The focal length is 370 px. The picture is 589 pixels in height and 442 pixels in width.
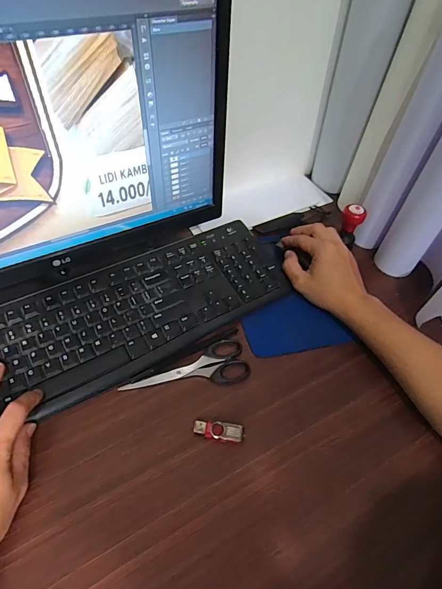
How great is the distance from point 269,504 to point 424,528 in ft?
0.70

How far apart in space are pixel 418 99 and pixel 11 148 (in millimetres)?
457

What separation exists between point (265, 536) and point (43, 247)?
374 mm

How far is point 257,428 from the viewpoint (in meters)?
0.40

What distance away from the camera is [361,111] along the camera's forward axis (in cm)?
57.1

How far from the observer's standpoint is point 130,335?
17.49 inches

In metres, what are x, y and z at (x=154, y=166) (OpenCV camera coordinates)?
(-0.075, -0.144, 0.411)

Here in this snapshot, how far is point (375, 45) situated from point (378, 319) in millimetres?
372

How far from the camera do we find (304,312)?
0.51 metres

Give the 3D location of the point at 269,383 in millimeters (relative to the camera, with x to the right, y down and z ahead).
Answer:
(58, 107, 443)

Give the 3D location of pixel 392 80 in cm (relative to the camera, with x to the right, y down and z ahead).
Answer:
(23.8, -29.7, 50.6)

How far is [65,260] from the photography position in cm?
42.9

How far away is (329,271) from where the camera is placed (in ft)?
1.58

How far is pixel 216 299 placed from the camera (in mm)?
490

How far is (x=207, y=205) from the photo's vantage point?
1.610ft

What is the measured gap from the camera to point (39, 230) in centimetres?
39.1

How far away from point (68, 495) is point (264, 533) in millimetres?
189

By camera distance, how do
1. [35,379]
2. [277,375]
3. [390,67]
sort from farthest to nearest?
[390,67] > [277,375] > [35,379]

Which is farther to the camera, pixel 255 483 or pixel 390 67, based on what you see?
pixel 390 67

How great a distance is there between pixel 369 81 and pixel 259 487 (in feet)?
1.83

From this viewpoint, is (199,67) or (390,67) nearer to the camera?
(199,67)

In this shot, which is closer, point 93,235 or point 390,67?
point 93,235

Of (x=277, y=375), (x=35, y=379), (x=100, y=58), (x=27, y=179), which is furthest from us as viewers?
(x=277, y=375)
